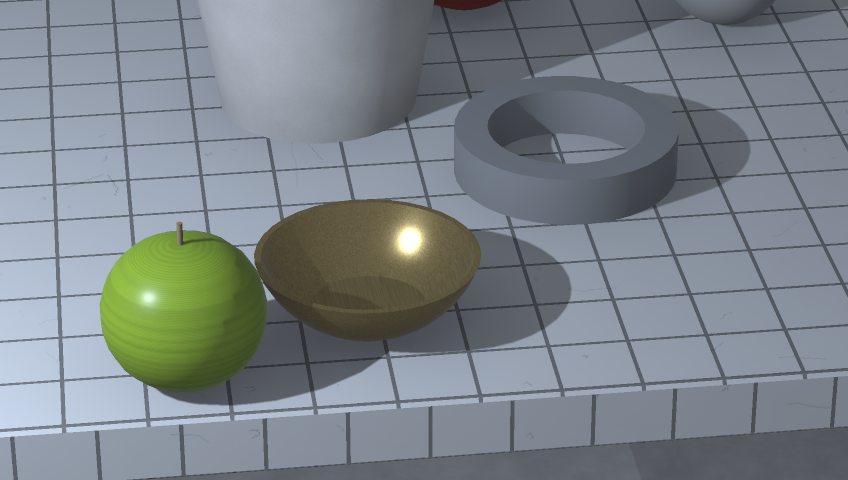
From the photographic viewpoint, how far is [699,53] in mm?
1524

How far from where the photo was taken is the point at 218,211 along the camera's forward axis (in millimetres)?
1379

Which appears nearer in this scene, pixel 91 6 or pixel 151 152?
pixel 151 152

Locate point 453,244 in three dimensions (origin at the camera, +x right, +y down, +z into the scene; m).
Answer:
(0.013, 0.002, 1.305)

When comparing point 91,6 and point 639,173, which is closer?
point 639,173

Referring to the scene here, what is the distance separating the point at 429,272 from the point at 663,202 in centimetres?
13.9

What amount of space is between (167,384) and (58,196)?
7.95 inches

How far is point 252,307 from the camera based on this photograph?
1.218 m

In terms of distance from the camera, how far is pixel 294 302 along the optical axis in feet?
4.099

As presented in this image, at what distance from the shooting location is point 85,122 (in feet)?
4.784

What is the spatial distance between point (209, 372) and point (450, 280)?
135mm

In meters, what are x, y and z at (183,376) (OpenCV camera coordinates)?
(-0.100, 0.057, 1.213)

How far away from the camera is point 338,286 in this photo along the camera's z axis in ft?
4.298

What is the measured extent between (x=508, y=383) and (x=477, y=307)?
6.4 cm

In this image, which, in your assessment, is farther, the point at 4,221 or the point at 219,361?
the point at 4,221

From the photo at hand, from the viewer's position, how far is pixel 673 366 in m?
1.259

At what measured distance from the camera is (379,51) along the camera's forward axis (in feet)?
4.640

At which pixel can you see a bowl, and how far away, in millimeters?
[367, 266], 1320 millimeters
